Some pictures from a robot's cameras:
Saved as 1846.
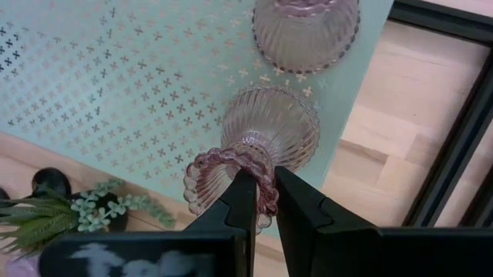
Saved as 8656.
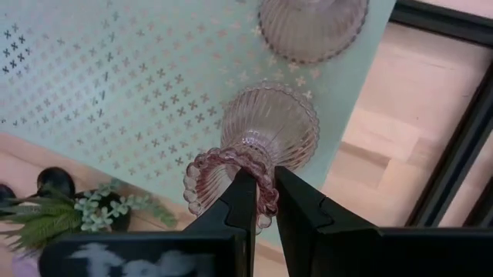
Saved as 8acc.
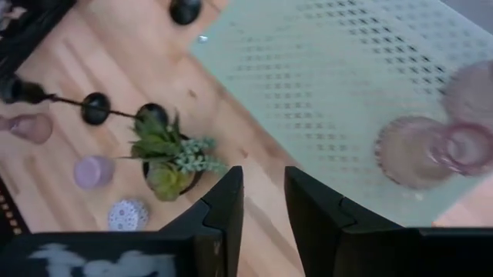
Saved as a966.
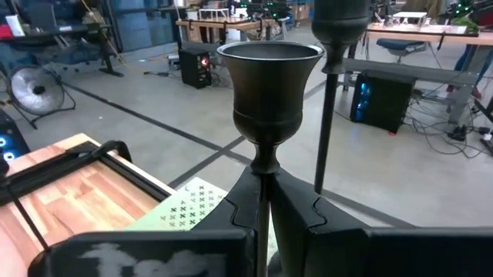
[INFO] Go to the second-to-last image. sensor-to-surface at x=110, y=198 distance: 47.8 centimeters
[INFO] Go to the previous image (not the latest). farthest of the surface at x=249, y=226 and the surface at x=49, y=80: the surface at x=49, y=80
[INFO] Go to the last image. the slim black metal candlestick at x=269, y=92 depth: 8.3 centimeters
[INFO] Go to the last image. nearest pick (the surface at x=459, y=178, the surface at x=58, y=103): the surface at x=459, y=178
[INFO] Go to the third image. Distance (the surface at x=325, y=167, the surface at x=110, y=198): 40.3 centimeters
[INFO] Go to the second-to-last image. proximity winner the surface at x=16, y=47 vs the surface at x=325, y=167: the surface at x=325, y=167
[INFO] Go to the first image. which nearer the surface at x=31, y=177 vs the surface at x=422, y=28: the surface at x=422, y=28
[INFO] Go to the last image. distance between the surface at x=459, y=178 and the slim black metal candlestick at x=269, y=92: 221.9 centimeters
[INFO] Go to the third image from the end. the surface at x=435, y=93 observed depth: 26.9 centimeters
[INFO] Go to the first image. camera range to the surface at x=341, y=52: 16.0 centimeters
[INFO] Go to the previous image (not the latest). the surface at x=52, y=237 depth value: 3.4 centimeters
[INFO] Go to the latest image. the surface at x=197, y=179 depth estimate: 34.8 centimeters
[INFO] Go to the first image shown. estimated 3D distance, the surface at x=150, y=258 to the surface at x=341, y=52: 16.3 centimeters
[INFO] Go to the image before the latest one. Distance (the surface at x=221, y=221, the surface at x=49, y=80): 66.2 centimeters
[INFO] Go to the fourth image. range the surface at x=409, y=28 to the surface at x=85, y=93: 392.1 centimeters
